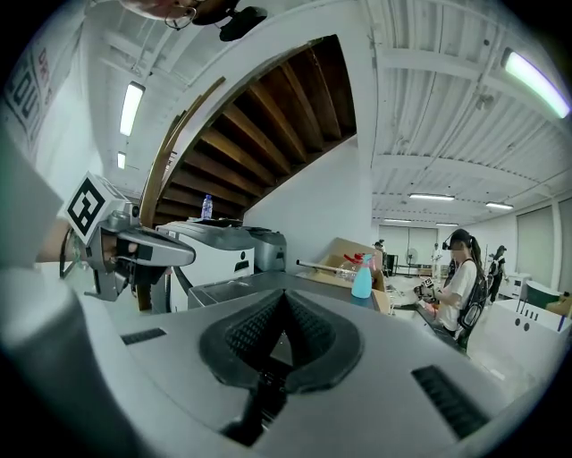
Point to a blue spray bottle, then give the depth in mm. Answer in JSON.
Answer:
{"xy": [361, 276], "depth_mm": 513}

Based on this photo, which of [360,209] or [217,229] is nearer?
[217,229]

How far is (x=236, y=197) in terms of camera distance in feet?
6.179

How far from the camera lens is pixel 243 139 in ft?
3.893

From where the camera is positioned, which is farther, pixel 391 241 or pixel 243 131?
pixel 391 241

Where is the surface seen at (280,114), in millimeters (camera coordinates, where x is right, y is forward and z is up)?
(-67, 1086, 1061)

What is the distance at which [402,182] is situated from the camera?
252.1 centimetres

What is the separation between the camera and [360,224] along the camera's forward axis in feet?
5.217

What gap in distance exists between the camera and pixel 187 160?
1.008 m

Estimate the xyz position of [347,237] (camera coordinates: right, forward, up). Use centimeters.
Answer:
(74.5, 159.2, -16.1)

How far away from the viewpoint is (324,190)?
1.698 metres

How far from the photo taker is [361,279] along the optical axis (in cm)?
50.8

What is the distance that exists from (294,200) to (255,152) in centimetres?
79.7

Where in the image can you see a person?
[461,286]

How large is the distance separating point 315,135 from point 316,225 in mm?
1097

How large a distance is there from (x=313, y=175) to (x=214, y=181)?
1.263m

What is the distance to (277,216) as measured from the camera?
75.25 inches

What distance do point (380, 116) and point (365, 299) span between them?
1635mm

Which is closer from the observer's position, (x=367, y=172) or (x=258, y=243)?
(x=258, y=243)
